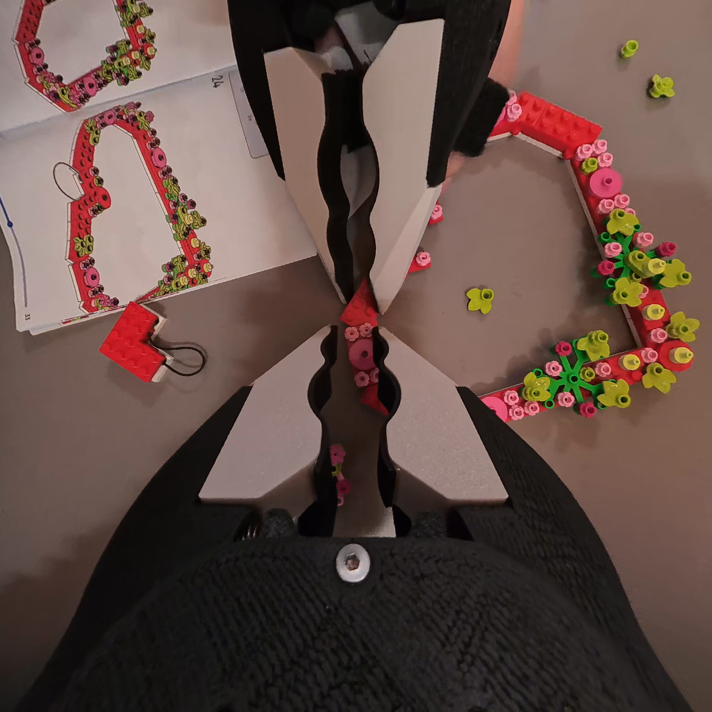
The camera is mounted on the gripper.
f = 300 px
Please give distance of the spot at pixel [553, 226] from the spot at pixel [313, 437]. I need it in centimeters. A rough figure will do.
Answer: ~18 centimetres
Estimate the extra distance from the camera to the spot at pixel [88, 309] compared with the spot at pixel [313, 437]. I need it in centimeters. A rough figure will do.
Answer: ~9 centimetres
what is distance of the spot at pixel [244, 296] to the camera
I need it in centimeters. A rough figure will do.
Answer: ~17 centimetres
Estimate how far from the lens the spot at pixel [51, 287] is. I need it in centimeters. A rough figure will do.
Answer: ~17 centimetres
